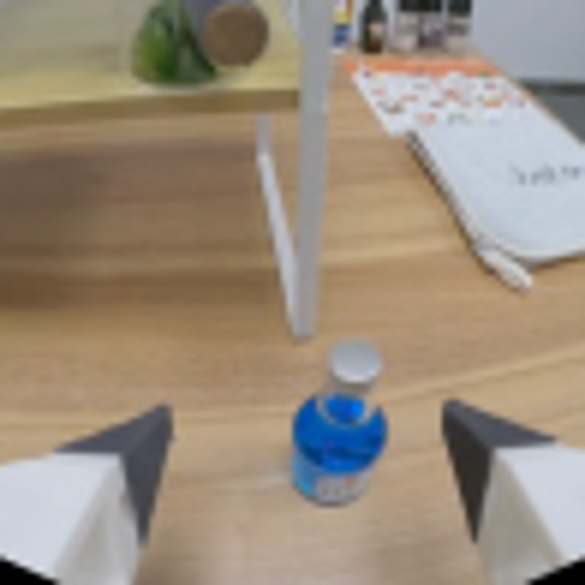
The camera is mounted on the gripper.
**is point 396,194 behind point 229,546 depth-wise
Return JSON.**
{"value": true}

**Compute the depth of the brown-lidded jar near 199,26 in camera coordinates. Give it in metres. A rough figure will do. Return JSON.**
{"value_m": 0.13}

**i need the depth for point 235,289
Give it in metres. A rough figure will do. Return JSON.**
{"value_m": 0.34}

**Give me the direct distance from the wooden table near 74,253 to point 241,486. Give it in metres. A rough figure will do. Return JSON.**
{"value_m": 0.21}

